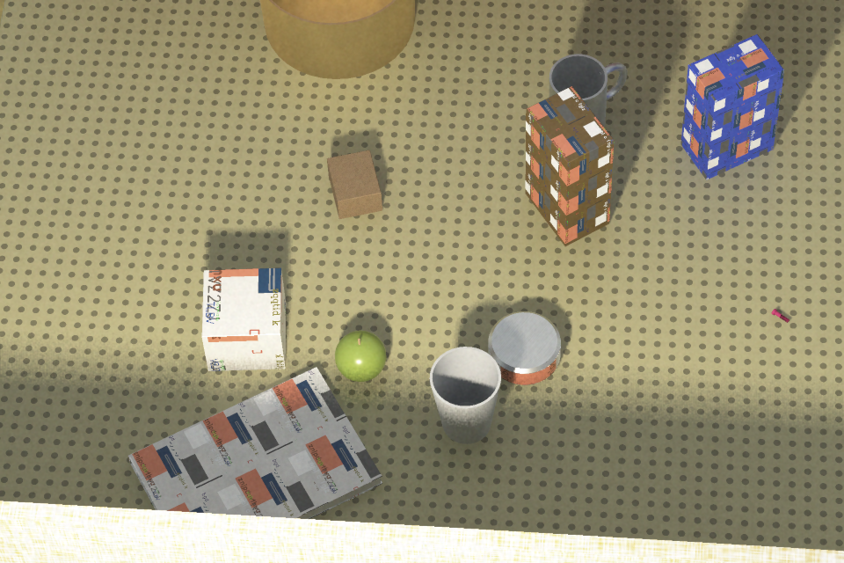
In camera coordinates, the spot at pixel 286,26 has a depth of 3.29 meters.
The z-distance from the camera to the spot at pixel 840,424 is 3.06 meters.
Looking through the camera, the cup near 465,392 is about 3.07 meters away.
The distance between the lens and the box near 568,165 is 3.06 meters.
